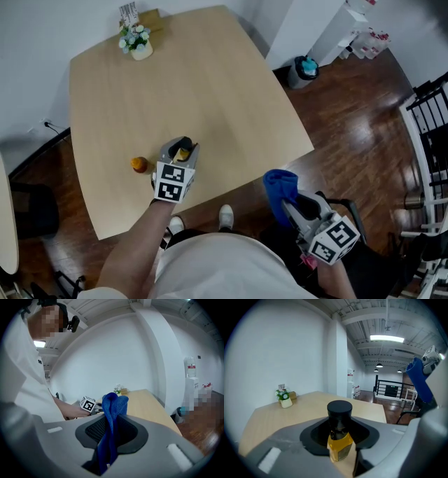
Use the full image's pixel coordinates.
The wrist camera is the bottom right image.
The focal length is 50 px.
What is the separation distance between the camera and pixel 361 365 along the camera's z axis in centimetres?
355.5

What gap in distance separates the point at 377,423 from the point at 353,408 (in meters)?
0.375

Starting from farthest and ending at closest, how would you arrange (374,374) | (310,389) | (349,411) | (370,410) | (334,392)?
(374,374)
(334,392)
(310,389)
(370,410)
(349,411)

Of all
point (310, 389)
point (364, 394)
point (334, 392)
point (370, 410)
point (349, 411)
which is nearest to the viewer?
point (349, 411)

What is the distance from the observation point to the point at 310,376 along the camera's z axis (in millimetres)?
839

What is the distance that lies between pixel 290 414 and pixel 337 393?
90.8 centimetres

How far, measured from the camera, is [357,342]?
2220 mm

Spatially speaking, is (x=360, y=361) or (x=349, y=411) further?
(x=360, y=361)

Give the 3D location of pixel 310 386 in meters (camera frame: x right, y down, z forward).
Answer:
(-0.460, -0.051, 0.852)

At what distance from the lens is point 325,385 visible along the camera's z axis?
115.5 cm

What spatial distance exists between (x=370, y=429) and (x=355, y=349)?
3491mm

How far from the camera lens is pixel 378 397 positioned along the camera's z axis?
245.6cm

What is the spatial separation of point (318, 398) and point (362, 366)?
4709 mm

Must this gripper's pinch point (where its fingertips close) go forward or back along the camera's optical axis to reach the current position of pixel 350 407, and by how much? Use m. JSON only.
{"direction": "back", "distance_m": 0.026}

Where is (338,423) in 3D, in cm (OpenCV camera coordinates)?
(0.2, 5.8, 7.9)

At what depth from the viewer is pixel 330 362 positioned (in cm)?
105.1

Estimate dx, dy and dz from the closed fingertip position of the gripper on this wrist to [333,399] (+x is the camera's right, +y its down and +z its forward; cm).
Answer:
(-5.4, 6.2, 48.9)

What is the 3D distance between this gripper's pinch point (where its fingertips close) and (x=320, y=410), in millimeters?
327

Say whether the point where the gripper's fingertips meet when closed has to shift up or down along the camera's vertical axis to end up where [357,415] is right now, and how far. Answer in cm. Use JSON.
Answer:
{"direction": "down", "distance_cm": 12.6}

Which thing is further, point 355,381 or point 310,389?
point 355,381

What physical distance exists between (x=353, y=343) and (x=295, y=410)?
3.057 metres

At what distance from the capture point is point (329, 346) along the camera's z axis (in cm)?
97.8

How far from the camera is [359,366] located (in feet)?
10.968

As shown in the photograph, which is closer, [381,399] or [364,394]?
[381,399]

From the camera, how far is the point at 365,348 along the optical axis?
2205 mm

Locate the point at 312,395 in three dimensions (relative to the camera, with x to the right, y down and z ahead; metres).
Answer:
(-0.346, 0.093, 0.711)

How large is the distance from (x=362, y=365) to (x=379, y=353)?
162.5cm
